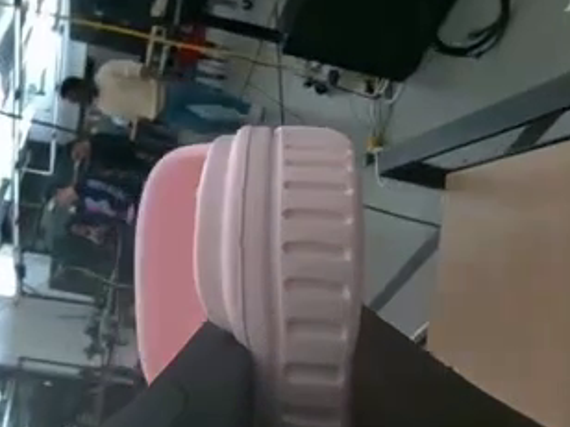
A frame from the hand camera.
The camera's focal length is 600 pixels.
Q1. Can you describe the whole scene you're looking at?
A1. A pale pink object with a ridged band and a smooth, rounded pink part fills the middle of my view, above dark gripper parts at the bottom. The view is turned sideways, with a tan surface and a dark metal frame on the right. Behind are a grey floor with cables, black equipment and some people on the left.

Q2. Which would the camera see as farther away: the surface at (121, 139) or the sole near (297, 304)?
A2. the surface at (121, 139)

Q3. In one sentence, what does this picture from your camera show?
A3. It shows a pink object with a ridged edge up close at my gripper, in a cluttered indoor workspace with people in the background.

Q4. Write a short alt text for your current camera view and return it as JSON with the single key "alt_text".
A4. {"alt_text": "A pink object with a ridged edge close to the camera, with people and equipment in a workspace behind it"}

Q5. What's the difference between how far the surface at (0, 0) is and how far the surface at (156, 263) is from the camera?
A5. 4.13 meters

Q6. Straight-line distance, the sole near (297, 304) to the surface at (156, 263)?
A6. 0.06 meters

